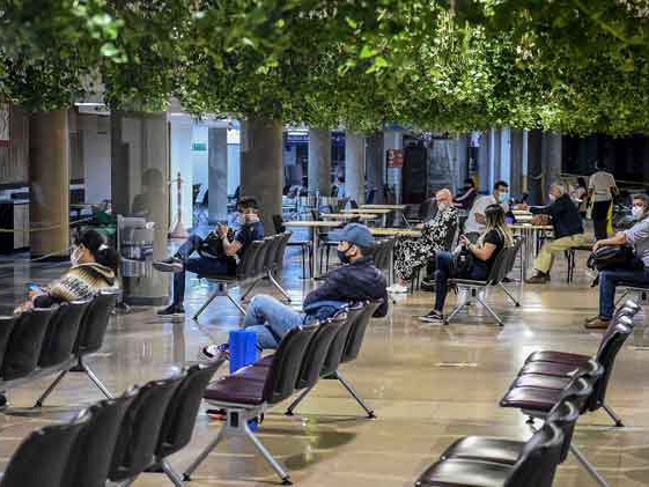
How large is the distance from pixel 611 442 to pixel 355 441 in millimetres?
1577

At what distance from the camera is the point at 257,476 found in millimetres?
7054

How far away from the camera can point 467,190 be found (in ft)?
73.9

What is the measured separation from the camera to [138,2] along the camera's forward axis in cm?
623

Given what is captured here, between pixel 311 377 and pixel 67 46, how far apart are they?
93.4 inches

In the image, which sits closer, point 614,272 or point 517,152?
point 614,272

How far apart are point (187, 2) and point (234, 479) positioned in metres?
2.58

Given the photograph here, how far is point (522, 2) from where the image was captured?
17.2 feet

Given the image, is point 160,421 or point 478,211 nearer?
point 160,421

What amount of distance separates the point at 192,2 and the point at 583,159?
37595 millimetres

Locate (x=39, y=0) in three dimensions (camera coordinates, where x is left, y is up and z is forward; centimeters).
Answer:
(91, 78, 414)

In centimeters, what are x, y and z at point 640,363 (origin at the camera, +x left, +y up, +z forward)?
(-270, -103, 1110)

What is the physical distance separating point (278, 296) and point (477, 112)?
3.49m

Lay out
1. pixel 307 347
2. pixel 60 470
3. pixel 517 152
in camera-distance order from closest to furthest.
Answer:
pixel 60 470 → pixel 307 347 → pixel 517 152

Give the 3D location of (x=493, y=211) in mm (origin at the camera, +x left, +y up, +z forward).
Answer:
(-1790, 343, 13731)

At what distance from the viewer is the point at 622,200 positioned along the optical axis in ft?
117

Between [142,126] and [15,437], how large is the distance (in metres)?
7.24

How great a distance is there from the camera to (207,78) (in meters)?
12.1

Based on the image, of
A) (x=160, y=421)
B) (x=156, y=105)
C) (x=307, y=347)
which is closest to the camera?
(x=160, y=421)

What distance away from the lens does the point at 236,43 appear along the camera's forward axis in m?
4.93

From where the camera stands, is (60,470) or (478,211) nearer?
(60,470)

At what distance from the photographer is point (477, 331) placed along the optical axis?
1320cm

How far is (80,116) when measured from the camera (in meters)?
27.4
